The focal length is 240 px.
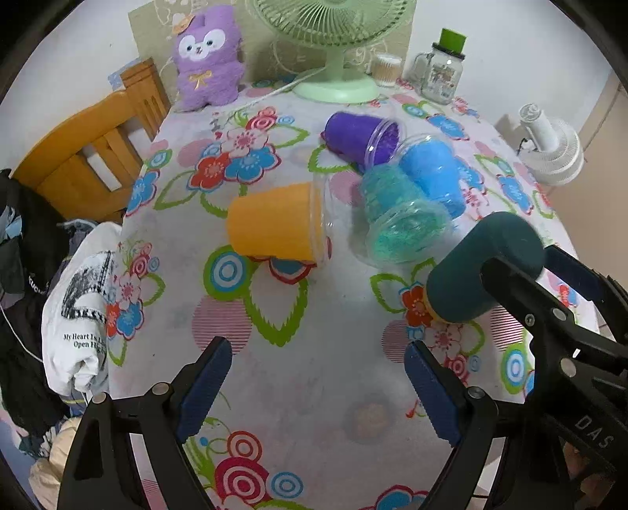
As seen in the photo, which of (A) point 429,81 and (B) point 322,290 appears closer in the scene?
(B) point 322,290

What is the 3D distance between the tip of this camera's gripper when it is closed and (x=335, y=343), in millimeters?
70

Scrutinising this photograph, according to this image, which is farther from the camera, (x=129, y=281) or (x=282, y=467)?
(x=129, y=281)

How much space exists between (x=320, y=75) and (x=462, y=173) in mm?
318

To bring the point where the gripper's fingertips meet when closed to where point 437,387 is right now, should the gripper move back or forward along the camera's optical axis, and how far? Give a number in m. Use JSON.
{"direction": "back", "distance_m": 0.055}

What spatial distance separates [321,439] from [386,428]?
5.5cm

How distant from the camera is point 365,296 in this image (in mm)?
212

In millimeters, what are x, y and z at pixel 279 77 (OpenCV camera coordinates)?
(-83, -439, 401)

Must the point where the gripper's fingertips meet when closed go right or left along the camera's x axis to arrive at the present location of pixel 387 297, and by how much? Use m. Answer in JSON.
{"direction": "right", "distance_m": 0.065}

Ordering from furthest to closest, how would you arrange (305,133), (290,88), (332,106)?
(290,88) → (332,106) → (305,133)

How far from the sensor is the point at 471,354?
18.9 centimetres

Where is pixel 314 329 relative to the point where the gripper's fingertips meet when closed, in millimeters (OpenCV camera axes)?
(-1, 12, 69)

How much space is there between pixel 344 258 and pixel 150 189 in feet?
0.921

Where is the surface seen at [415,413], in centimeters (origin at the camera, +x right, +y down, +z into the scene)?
(8.6, 12.0, 17.0)

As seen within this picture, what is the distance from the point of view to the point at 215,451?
6.00 inches

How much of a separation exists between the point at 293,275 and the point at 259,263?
34 mm

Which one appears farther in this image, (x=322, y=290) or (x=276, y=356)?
(x=322, y=290)

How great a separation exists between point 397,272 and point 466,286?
8.1 cm

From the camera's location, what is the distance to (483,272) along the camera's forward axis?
98mm

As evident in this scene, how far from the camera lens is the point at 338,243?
0.764ft

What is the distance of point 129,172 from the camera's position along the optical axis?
1.543ft

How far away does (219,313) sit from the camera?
0.665ft

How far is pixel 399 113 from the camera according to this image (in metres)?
0.345

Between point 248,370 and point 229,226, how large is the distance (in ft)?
0.393

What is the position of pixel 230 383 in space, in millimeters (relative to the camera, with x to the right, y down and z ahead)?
(-72, 92, 179)

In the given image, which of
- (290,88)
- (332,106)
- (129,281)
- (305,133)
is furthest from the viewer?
(290,88)

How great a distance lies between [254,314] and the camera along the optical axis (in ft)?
0.669
